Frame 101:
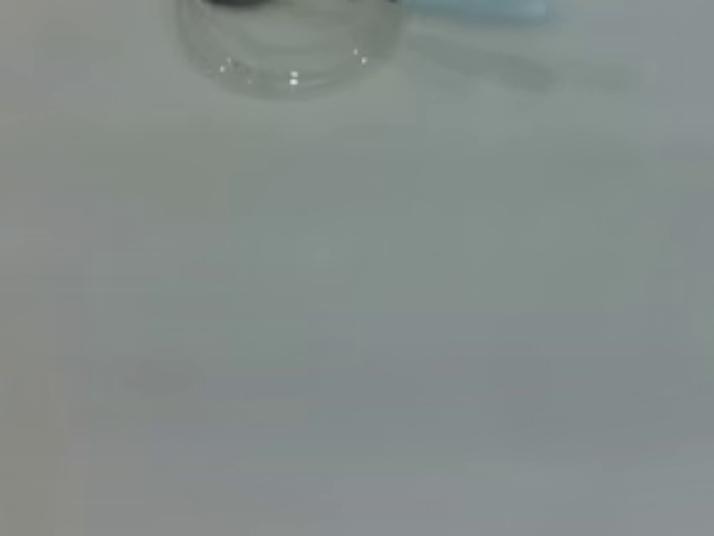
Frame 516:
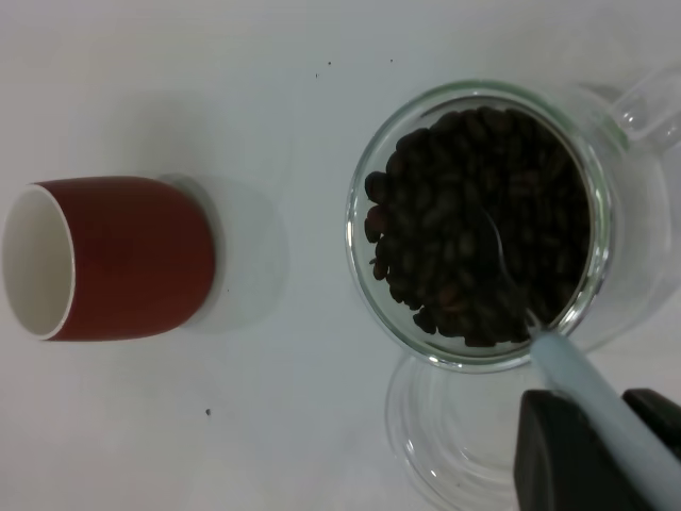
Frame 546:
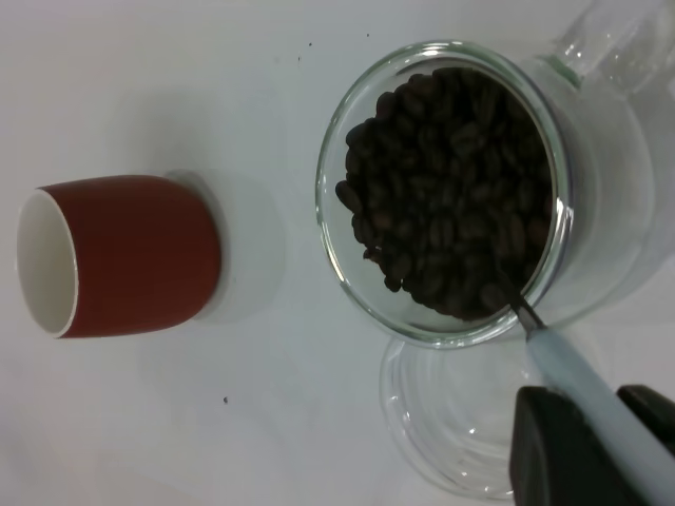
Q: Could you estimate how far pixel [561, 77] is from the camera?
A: 234mm
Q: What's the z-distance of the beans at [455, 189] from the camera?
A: 192mm
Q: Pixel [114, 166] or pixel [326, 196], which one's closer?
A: pixel [326, 196]
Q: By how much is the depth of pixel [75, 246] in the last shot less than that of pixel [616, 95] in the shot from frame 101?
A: 229mm
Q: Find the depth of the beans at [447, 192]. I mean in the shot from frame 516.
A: 211mm
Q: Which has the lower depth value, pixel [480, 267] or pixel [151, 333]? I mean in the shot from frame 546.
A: pixel [480, 267]
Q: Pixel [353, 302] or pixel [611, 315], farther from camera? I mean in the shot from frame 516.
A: pixel [353, 302]
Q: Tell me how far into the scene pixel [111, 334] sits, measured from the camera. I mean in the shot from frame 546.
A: 363mm
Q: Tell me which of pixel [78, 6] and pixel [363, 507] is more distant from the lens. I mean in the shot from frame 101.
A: pixel [78, 6]
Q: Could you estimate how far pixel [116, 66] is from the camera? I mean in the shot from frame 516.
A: 436mm
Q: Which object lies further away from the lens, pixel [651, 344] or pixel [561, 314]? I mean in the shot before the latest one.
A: pixel [651, 344]
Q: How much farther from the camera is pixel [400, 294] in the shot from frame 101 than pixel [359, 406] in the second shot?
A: 191mm
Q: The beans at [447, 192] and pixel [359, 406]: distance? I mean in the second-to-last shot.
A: 150mm
